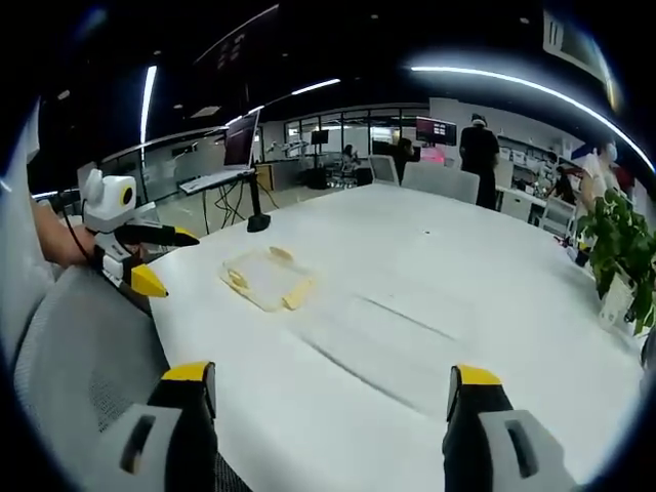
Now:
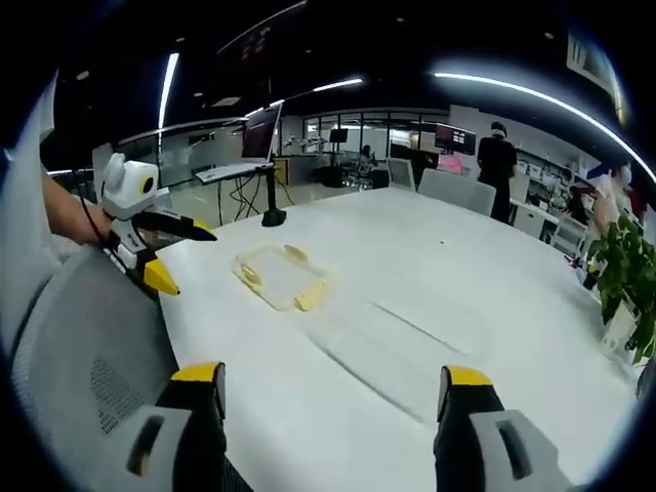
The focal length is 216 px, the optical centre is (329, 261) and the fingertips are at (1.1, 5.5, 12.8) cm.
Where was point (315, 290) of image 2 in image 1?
[301, 288]
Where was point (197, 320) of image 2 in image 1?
[186, 323]
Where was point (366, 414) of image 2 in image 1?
[361, 408]
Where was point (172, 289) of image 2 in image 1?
[160, 291]
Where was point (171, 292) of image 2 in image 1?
[160, 294]
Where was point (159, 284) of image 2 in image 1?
[147, 288]
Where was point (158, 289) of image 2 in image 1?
[147, 295]
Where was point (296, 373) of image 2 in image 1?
[287, 371]
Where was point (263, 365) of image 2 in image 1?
[253, 365]
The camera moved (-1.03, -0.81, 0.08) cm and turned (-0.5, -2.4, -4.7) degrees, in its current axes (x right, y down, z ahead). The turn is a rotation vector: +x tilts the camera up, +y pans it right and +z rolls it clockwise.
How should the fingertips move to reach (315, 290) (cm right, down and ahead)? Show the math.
Same point in image 1: (301, 288)
Lens distortion: small
Corrected for the turn = (301, 288) rotated by (0.5, 2.4, 4.7) degrees = (308, 284)
Parallax in x = 308 − 315 = -7 px, too small to triangulate
Depth by eye ≈ 32.9 cm
Right of the camera = (x − centre x) × depth ÷ focal length = (315 − 329) × 32.9 ÷ 216 = -2.1 cm
Down from the camera = (y − centre y) × depth ÷ focal length = (290 − 261) × 32.9 ÷ 216 = 4.4 cm
From the fingertips = (right, down, depth) − fingertips = (-2.1, 4.4, 32.9) − (1.1, 5.5, 12.8) = (-3.2, -1.1, 20.1) cm
Between the fingers? no
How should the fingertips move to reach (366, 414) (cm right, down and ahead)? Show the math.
Same point in image 1: (361, 408)
Lens distortion: too large to triangulate
Depth by eye ≈ 16.6 cm
Right of the camera ≈ 3.5 cm
Down from the camera ≈ 14.6 cm
From the fingertips = (right, down, depth) − fingertips = (3.5, 14.6, 16.6) − (1.1, 5.5, 12.8) = (2.4, 9.1, 3.8) cm
Between the fingers? no
